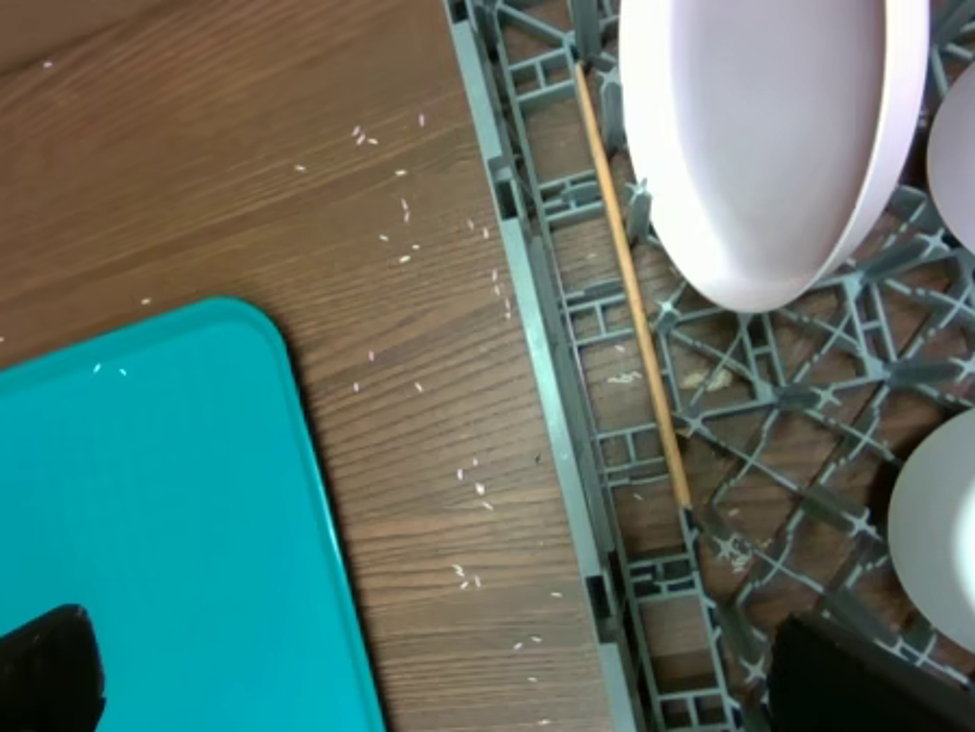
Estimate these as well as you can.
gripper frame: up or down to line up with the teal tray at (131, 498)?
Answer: down
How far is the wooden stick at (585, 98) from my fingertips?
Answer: approximately 35.1 cm
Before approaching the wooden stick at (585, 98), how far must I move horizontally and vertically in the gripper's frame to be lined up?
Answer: right 8.0 cm and up 5.6 cm
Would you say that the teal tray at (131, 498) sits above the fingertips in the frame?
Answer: yes
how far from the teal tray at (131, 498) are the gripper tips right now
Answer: approximately 43.9 cm
